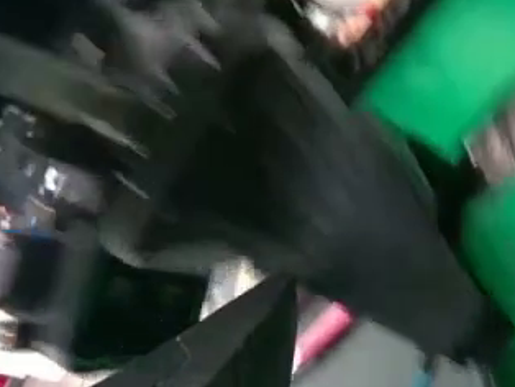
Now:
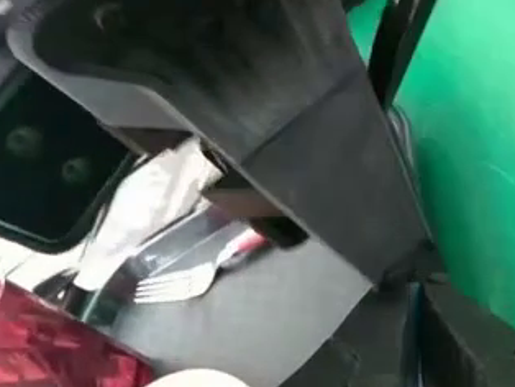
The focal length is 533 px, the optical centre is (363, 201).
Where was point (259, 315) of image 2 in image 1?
out of view
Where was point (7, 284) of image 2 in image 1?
out of view
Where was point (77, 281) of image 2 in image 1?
out of view
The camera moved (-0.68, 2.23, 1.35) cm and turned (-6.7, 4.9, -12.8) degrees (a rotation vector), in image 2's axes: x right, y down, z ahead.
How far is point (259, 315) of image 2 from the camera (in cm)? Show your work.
In image 1: out of view, so can't triangulate
Depth ≈ 32.4 cm
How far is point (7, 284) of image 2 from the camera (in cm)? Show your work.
In image 1: out of view, so can't triangulate
Depth ≈ 32.3 cm
